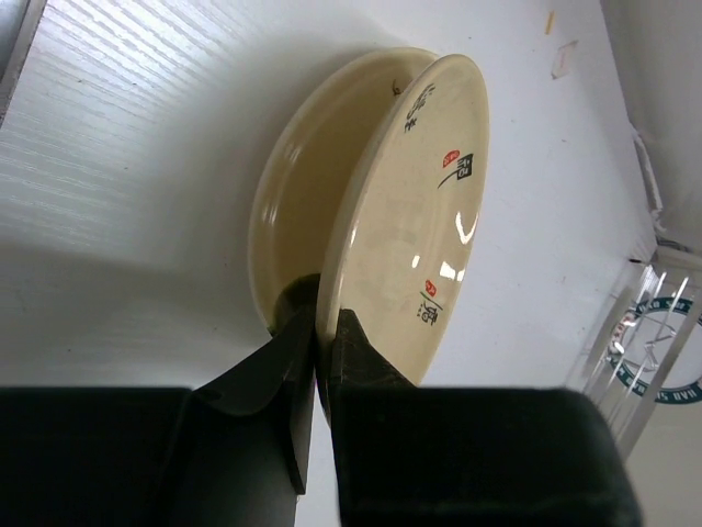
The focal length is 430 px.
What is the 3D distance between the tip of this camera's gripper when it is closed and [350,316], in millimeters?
20

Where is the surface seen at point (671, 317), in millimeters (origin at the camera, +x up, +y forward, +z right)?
(-84, 716, 553)

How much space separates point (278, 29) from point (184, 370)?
0.441ft

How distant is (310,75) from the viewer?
16.4cm

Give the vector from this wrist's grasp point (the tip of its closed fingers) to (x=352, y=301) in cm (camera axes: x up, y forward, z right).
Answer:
(0.2, 3.4, 1.0)

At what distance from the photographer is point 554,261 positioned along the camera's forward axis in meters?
0.440

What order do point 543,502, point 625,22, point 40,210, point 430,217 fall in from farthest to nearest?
point 625,22, point 430,217, point 40,210, point 543,502

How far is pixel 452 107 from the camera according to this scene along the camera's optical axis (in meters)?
0.177

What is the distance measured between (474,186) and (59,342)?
0.193 metres

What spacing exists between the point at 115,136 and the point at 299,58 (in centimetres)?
7.2

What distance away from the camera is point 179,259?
0.511ft

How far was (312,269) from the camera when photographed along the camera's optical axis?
17.6 centimetres

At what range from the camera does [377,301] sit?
203 mm

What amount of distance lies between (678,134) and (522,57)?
333 mm

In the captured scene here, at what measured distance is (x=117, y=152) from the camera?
0.422 ft

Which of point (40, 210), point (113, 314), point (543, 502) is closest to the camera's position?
point (543, 502)

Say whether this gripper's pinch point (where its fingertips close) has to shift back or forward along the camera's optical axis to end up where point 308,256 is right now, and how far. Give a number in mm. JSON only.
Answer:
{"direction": "forward", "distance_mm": 25}

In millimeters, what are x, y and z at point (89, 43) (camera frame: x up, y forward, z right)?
(61, 115, -68)

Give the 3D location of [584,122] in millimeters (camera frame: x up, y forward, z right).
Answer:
(122, 358, 203)

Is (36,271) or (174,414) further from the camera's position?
(36,271)

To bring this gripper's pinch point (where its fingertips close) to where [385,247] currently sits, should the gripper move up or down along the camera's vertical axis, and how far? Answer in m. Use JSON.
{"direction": "up", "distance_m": 0.026}

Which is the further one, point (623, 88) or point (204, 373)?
point (623, 88)

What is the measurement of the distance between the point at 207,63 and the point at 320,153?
5.0 cm

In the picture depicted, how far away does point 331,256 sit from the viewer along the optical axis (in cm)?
11.9

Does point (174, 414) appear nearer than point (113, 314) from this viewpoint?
Yes

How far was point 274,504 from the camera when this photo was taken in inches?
3.00

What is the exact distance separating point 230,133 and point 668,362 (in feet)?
2.763
